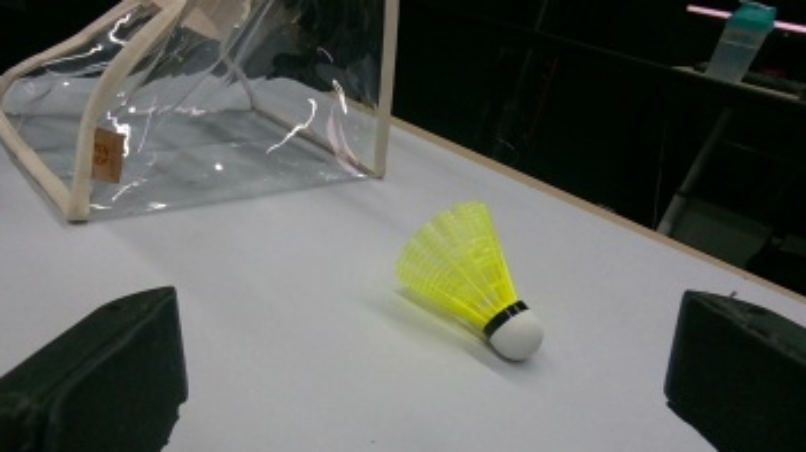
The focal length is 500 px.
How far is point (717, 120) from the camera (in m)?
1.45
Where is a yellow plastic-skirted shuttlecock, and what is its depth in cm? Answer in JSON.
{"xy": [453, 269], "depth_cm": 26.0}
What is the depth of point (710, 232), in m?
1.46
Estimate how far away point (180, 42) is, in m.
0.34
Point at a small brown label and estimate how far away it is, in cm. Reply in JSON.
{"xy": [109, 141], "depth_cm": 30.1}
